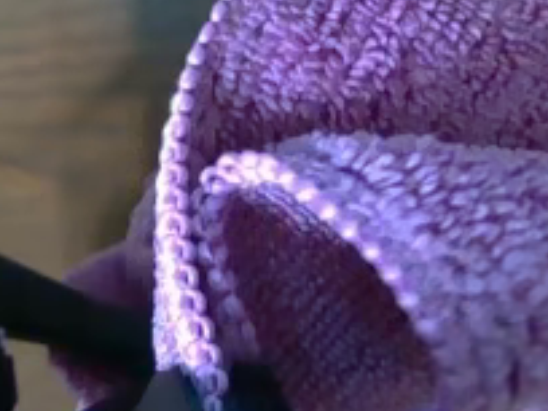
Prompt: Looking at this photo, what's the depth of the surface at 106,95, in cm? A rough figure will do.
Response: 32 cm.

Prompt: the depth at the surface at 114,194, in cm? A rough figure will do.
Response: 31 cm.

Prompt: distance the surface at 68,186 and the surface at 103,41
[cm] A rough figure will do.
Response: 6 cm.

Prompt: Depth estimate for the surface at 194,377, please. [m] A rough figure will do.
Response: 0.09 m.

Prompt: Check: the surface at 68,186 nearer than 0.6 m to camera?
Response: Yes.

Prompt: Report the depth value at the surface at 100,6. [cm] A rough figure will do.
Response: 33 cm.

